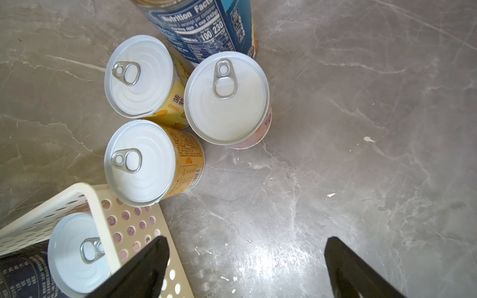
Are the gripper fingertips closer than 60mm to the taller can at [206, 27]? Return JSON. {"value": false}
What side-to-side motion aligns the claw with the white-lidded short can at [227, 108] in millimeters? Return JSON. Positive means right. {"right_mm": -14}
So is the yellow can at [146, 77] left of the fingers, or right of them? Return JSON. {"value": "left"}
